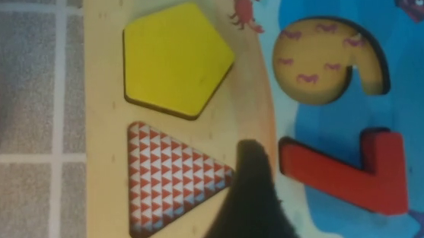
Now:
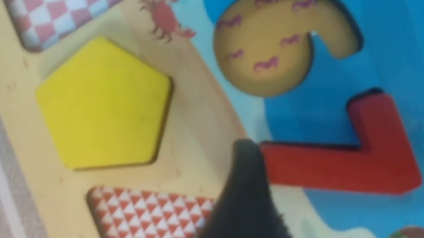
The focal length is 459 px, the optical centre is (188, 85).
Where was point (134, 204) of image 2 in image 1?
[162, 149]
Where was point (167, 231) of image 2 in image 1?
[181, 182]
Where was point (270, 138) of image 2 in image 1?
[293, 136]
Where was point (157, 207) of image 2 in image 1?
[180, 159]
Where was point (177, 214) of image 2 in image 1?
[194, 171]
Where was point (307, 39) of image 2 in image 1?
[346, 71]
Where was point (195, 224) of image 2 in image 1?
[205, 184]
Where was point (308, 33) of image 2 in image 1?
[349, 67]
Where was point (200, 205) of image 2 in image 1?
[215, 170]
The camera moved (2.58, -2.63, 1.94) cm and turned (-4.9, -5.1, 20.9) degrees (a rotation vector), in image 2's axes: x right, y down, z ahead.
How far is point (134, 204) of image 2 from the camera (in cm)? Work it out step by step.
Match in image 1: (162, 149)
Lens distortion: small
With the camera's turn undone = (162, 149) rotated by (4.9, 5.1, -20.9) degrees = (219, 108)
Disparity in y = 108 − 204 = -96 px
Pixels from centre = 108 − 85 = 23 px
Depth = (focal length × move down − pixels from centre × move ahead) ÷ disparity = (459 × (-2.63) − 23 × 1.94) ÷ (-96) = (-1207.17 − 44.62) ÷ (-96) = -1251.79 ÷ (-96) = 13.0 cm
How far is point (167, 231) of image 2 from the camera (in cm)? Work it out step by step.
Match in image 1: (181, 182)
Lens distortion: small
With the camera's turn undone = (181, 182) rotated by (4.9, 5.1, -20.9) degrees = (249, 132)
Disparity in y = 132 − 231 = -99 px
Pixels from centre = 132 − 85 = 47 px
Depth = (focal length × move down − pixels from centre × move ahead) ÷ disparity = (459 × (-2.63) − 47 × 1.94) ÷ (-99) = (-1207.17 − 91.18) ÷ (-99) = -1298.35 ÷ (-99) = 13.1 cm
